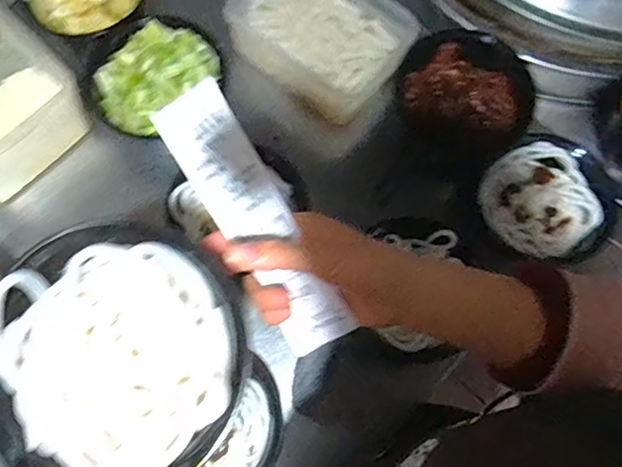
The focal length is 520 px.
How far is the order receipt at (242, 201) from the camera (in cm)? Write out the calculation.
Edge pixels: (181, 95), (333, 342)
Real span: about 21.4 cm
Span in the image = sqrt((333 - 181)^2 + (342 - 95)^2) = 290 px
Depth = focal length * real span / span in the image = 520 * 21.4 / 290 = 38.4 cm
